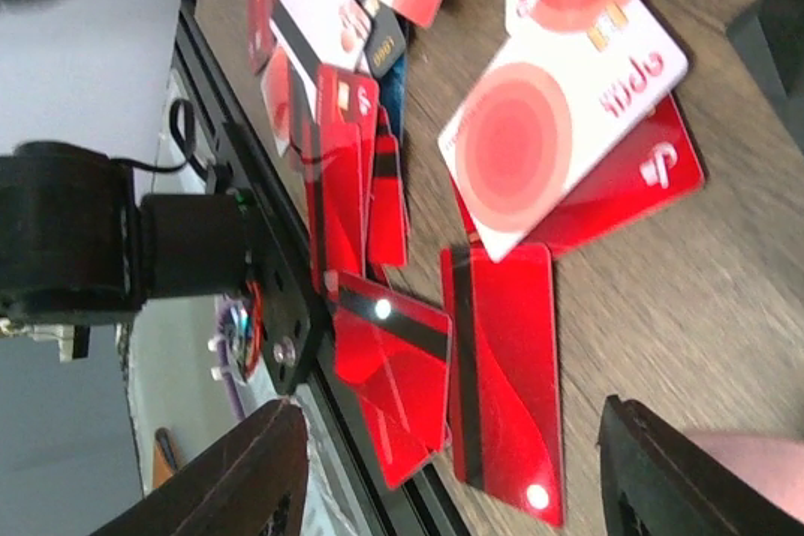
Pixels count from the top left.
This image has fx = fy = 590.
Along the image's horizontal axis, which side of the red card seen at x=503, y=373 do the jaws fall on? Left.
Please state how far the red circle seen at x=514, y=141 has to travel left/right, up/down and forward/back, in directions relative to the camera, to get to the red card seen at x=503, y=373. Left 0.3 centimetres, down 7.5 centimetres, forward 0.7 centimetres.
